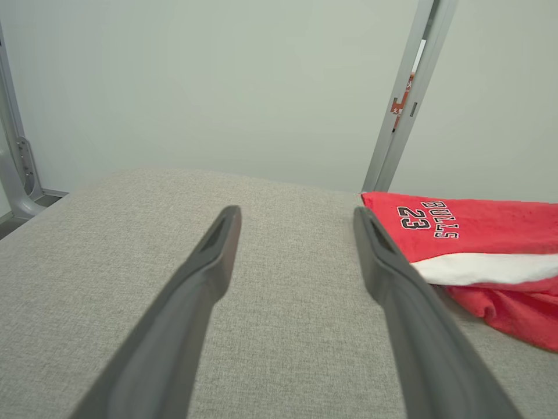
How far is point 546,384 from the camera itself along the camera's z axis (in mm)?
215

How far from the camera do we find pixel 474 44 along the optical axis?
23.42 inches

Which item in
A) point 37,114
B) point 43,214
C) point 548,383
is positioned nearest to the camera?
point 548,383

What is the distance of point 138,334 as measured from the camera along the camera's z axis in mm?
62

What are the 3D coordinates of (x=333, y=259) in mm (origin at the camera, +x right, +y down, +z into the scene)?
(60, 54, 309)

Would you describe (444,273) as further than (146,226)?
No

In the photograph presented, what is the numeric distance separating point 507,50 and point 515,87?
90mm

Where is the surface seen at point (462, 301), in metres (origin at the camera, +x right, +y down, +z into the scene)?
(0.177, 0.089, 0.266)

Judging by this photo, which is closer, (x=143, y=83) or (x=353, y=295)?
(x=353, y=295)

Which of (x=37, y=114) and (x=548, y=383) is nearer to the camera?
(x=548, y=383)

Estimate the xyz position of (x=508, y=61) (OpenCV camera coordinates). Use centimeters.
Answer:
(52.6, -33.7, 60.4)

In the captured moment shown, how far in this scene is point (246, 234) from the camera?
32.6 cm

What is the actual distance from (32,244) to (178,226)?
0.143 metres

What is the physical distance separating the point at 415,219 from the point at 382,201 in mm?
49

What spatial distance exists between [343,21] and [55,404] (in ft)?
2.413

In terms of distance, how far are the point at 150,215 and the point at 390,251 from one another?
0.319m

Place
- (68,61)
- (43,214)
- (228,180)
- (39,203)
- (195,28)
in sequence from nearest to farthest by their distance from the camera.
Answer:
(43,214), (228,180), (195,28), (68,61), (39,203)

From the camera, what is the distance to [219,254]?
8.2 centimetres

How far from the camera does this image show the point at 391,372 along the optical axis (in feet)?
0.696

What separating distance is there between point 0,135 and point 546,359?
1.065 m

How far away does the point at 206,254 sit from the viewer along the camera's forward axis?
0.271 ft

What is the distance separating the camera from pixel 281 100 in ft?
2.270

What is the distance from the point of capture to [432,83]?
0.643 m
